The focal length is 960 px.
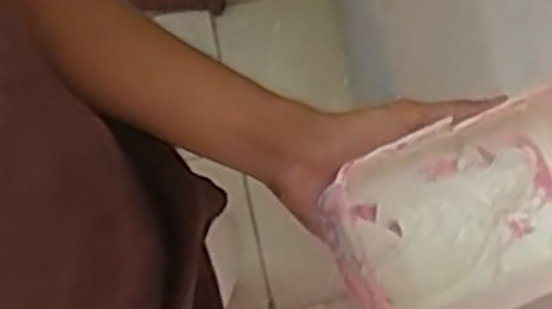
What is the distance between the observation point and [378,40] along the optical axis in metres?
1.472

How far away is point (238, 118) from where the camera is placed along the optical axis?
589mm

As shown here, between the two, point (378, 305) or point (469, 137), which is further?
point (469, 137)

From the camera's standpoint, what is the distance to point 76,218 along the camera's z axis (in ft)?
1.419

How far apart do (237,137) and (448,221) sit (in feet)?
0.468

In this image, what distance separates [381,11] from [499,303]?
3.125ft

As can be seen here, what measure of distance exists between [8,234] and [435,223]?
30.5cm

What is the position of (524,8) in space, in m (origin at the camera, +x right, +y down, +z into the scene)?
(0.226, -0.134, 0.873)

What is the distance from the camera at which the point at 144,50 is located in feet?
1.857

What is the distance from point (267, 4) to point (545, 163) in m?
1.235

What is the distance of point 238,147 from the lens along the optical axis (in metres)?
0.593

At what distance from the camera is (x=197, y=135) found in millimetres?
592

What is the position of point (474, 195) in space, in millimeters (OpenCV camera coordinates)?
(126, 26, 606)

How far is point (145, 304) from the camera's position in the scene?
19.45 inches

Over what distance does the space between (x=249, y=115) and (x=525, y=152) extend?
0.181 metres

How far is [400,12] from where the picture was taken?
4.605 feet

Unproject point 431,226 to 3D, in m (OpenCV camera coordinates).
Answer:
(0.097, 0.045, 0.597)

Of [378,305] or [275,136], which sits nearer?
[378,305]

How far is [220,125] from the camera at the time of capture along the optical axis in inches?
23.23

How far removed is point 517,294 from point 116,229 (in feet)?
0.730
